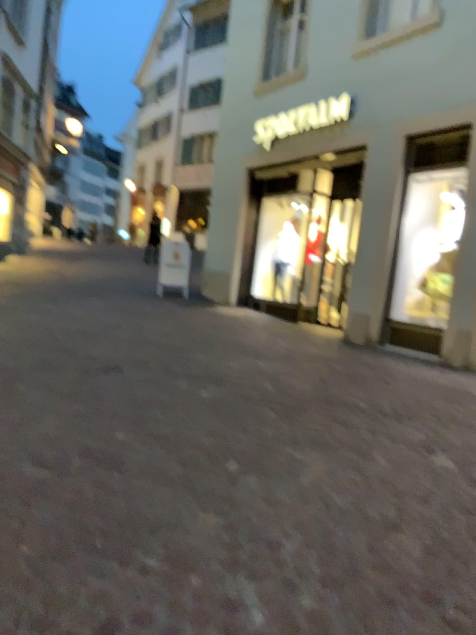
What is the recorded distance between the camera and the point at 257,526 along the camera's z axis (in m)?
2.32

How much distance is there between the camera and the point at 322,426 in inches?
139

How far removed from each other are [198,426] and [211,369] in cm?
126

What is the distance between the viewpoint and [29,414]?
3.57 m

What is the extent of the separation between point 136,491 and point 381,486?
4.10ft

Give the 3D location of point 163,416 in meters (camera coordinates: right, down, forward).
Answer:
(-0.50, 0.72, 3.60)

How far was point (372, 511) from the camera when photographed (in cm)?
250

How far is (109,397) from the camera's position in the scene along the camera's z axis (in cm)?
394

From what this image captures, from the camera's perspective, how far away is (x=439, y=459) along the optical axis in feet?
10.1

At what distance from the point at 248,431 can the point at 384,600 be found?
1.61 meters

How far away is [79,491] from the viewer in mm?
2574

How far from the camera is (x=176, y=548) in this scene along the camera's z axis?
84.0 inches

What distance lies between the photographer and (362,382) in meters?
4.63

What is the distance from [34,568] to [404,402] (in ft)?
9.81

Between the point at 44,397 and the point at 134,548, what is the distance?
81.8 inches

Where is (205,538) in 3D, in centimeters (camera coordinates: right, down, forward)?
(-13, 95, 221)

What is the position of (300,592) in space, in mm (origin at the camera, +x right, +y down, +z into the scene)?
(226, 1014, 1909)
